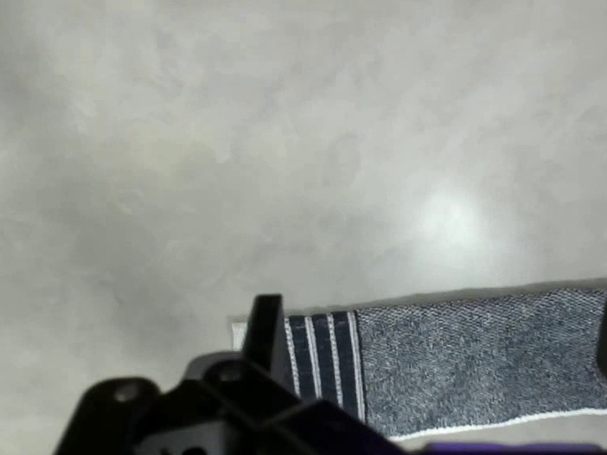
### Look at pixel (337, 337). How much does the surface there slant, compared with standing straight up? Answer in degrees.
89°

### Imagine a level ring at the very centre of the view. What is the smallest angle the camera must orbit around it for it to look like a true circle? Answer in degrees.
25°

